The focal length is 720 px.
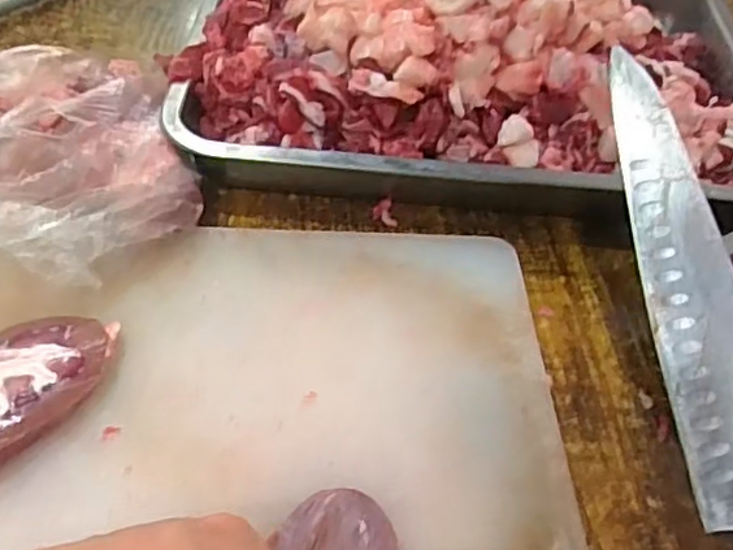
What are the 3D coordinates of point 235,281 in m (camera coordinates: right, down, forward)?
(-0.072, 0.004, 0.393)

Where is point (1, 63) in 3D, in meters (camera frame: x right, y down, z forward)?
(-0.215, -0.124, 0.428)

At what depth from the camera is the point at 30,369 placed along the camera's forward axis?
1.057 ft

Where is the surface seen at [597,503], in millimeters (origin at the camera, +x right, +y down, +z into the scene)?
(108, 107, 334)

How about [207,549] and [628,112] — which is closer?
[207,549]

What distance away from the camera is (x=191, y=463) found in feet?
1.04

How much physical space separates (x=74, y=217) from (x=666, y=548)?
1.036ft

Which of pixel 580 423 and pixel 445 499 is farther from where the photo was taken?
pixel 580 423

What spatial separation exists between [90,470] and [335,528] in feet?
0.36

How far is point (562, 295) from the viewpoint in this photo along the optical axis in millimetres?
421

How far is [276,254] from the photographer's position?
408 millimetres

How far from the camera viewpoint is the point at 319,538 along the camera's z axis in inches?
11.46

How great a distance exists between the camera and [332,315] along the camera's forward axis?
38.3cm

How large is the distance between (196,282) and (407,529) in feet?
0.57

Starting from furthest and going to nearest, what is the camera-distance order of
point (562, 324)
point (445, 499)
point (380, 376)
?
point (562, 324), point (380, 376), point (445, 499)

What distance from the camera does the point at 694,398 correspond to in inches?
11.13

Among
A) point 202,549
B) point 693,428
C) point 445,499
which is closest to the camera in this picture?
point 202,549

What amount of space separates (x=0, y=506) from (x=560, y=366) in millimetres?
278

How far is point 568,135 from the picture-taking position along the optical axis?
45.9cm

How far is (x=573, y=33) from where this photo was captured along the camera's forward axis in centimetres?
46.2

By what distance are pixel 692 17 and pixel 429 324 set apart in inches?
15.03

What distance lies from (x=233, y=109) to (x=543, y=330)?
0.753ft
